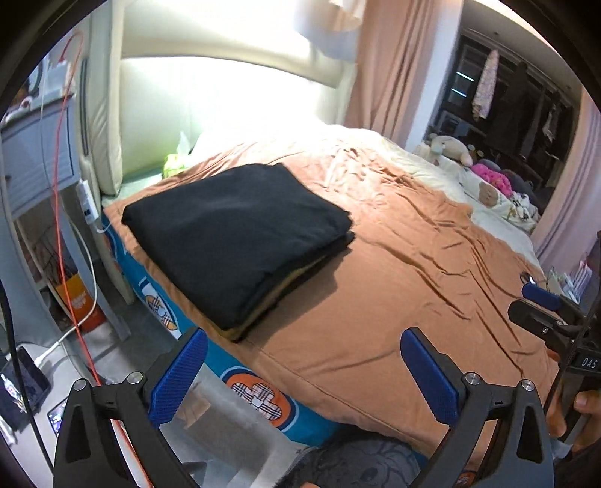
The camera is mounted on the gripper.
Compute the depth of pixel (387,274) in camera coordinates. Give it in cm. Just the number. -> 46.3
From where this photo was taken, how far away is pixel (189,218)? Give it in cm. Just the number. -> 28.5
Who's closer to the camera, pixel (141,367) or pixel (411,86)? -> pixel (141,367)
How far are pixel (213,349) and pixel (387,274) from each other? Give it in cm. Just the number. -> 37.6
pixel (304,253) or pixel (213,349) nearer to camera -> pixel (304,253)
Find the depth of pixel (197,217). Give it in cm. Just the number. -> 28.5
